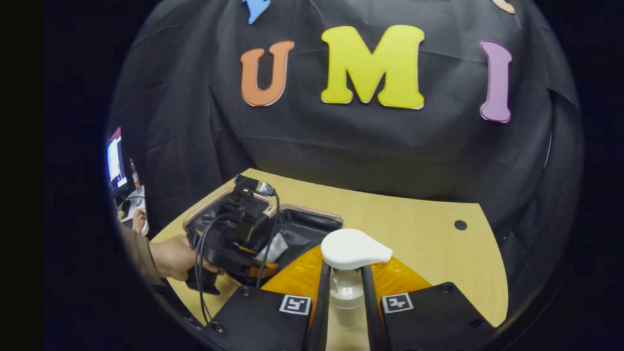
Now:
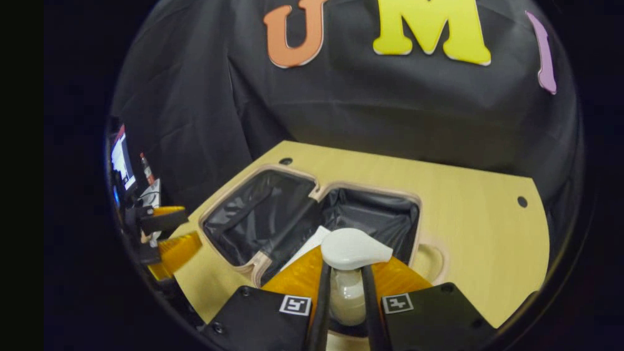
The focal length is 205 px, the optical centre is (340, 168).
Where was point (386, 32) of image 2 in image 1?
[332, 84]
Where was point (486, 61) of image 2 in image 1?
[419, 105]
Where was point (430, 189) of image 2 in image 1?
[362, 214]
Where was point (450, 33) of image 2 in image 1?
[386, 83]
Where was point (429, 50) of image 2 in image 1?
[365, 100]
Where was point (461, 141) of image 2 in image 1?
[395, 175]
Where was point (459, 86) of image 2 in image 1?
[393, 129]
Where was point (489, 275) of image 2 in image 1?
hidden
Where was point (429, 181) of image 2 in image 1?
[363, 208]
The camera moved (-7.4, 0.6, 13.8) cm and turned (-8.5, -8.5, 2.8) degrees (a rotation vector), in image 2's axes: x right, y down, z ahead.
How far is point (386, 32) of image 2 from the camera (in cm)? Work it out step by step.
Match in image 1: (332, 84)
Lens distortion: too large to triangulate
Estimated depth ≈ 44.6 cm
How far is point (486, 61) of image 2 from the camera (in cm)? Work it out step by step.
Match in image 1: (419, 105)
Lens distortion: too large to triangulate
Estimated depth ≈ 39.4 cm
